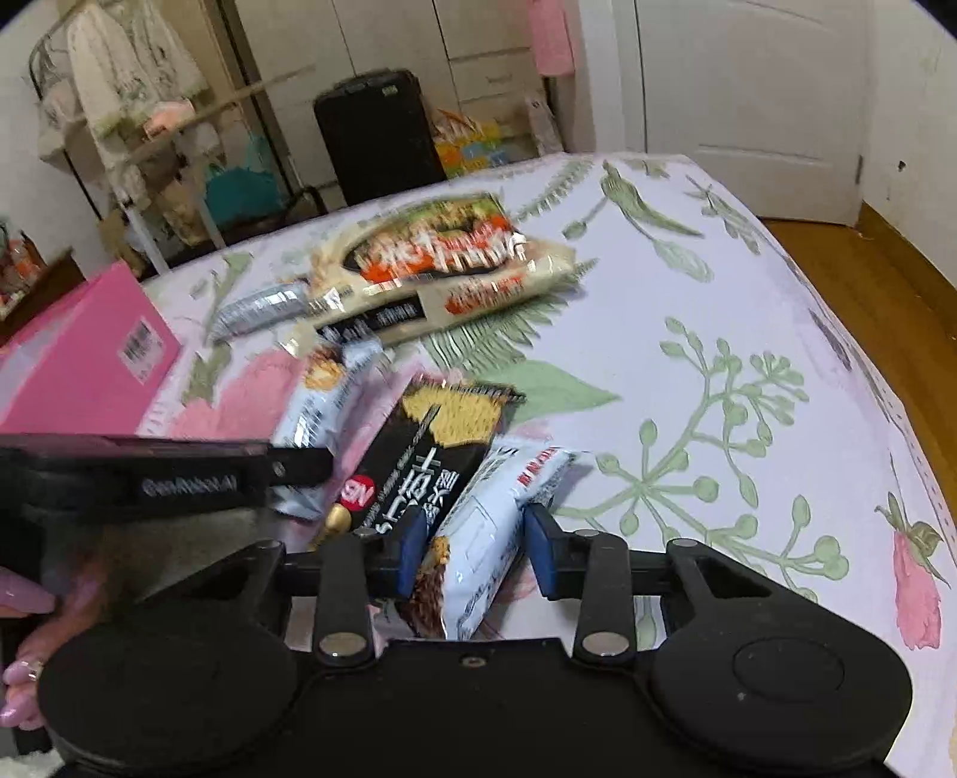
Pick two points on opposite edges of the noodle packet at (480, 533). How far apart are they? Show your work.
Actual size ≈ 2.6 cm
Edges: (448, 514), (516, 554)
Apparent size = √((516 − 448)² + (554 − 514)²) = 79 px
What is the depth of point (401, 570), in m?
0.10
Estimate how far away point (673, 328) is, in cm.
22.6
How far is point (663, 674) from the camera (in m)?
0.05
